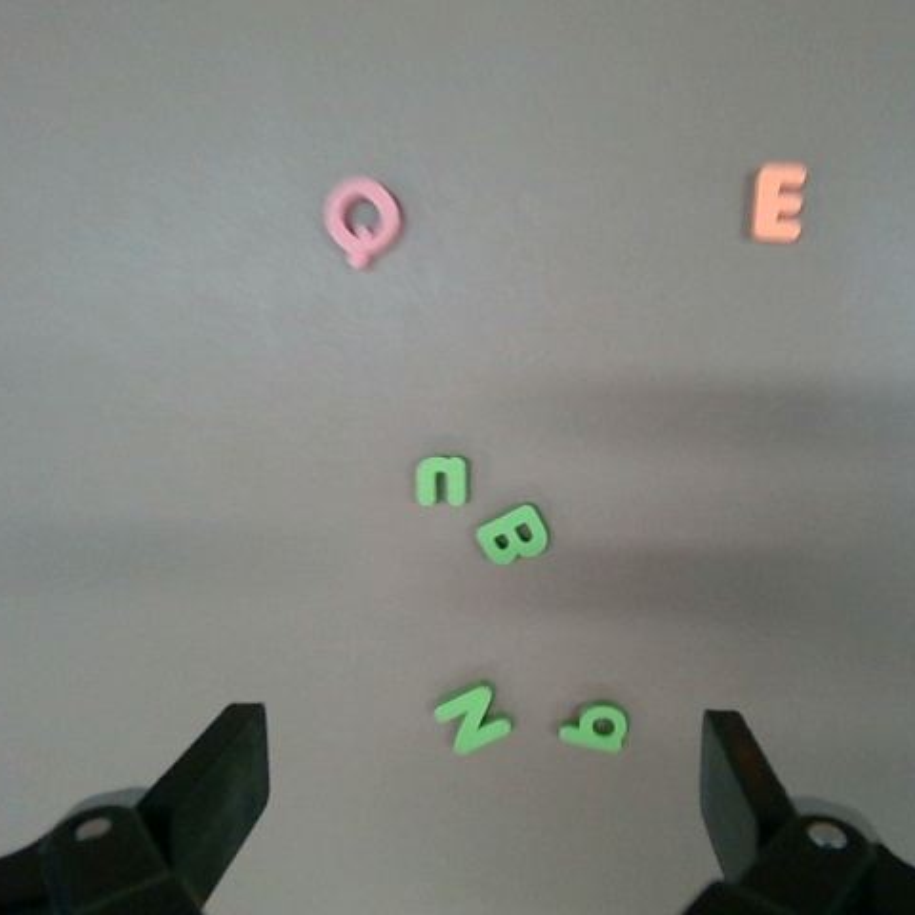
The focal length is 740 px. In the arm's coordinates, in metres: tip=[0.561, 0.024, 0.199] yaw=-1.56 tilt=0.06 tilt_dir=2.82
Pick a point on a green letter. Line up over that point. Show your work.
Green letter: pixel (515, 534)
Going straight down, the gripper lands at: (519, 533)
Offset right in the picture ≈ -0.002 m
Offset up in the picture ≈ -0.001 m
Picture right, in the arm's axes = (cos(yaw), sin(yaw)) = (cos(-1.56), sin(-1.56)) = (0.011, -1.000)
Picture up, in the arm's axes = (-sin(yaw), cos(yaw)) = (1.000, 0.011)
Move = offset right × picture right + offset up × picture up = -0.002 × (0.011, -1.000) + (-0.001) × (1.000, 0.011) = (-0.001, 0.002) m
New position = tip + move = (0.561, 0.024) + (-0.001, 0.002) = (0.560, 0.026) m
Length of the move = √((-0.001)² + 0.002²) = 0.002 m
Lined up before the move (within 0.02 m)? 0.002 < 0.02, so yes
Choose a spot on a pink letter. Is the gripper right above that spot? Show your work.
Pink letter: pixel (359, 243)
Going straight down, the gripper lands at: (519, 533)
Offset right in the picture ≈ -0.071 m
Offset up in the picture ≈ 0.140 m
Picture right, in the arm's axes = (cos(yaw), sin(yaw)) = (cos(-1.56), sin(-1.56)) = (0.011, -1.000)
Picture up, in the arm's axes = (-sin(yaw), cos(yaw)) = (1.000, 0.011)
Move = offset right × picture right + offset up × picture up = -0.071 × (0.011, -1.000) + 0.140 × (1.000, 0.011) = (0.139, 0.073) m
New position = tip + move = (0.561, 0.024) + (0.139, 0.073) = (0.700, 0.097) m
Length of the move = √(0.139² + 0.073²) = 0.157 m
Lined up (within 0.02 m)? 0.157 ≥ 0.02, so no
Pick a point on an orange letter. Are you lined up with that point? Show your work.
Orange letter: pixel (778, 201)
Going straight down, the gripper lands at: (519, 533)
Offset right in the picture ≈ 0.122 m
Offset up in the picture ≈ 0.154 m
Picture right, in the arm's axes = (cos(yaw), sin(yaw)) = (cos(-1.56), sin(-1.56)) = (0.011, -1.000)
Picture up, in the arm's axes = (-sin(yaw), cos(yaw)) = (1.000, 0.011)
Move = offset right × picture right + offset up × picture up = 0.122 × (0.011, -1.000) + 0.154 × (1.000, 0.011) = (0.155, -0.120) m
New position = tip + move = (0.561, 0.024) + (0.155, -0.120) = (0.716, -0.096) m
Length of the move = √(0.155² + (-0.120)²) = 0.196 m
Lined up (within 0.02 m)? 0.196 ≥ 0.02, so no
